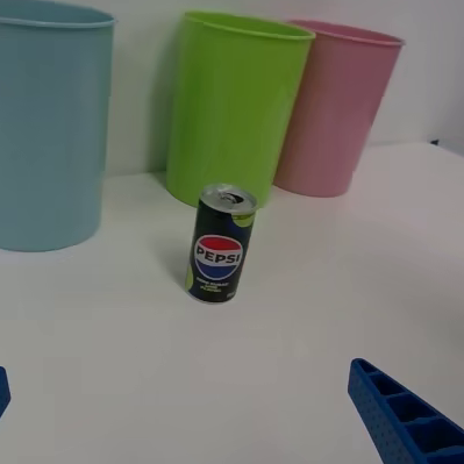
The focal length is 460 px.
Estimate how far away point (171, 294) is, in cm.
44.9
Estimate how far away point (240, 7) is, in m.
0.616
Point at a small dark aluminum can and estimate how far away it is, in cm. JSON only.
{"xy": [221, 243], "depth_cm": 40.4}
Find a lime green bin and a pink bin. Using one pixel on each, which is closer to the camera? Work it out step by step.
Lime green bin: pixel (233, 107), depth ~ 53.2 cm
Pink bin: pixel (335, 107), depth ~ 61.8 cm
Comparison: 53.2 < 61.8
Closer to the camera: lime green bin
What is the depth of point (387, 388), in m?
0.138
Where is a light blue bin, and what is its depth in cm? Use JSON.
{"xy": [26, 120], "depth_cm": 40.5}
